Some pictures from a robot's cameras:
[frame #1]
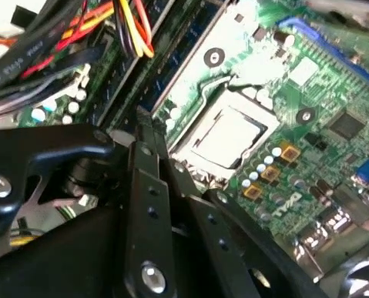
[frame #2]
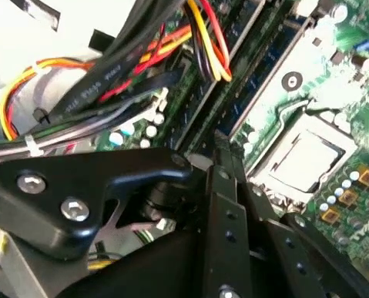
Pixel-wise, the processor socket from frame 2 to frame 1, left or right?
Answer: left
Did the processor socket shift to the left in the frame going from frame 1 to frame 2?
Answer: no
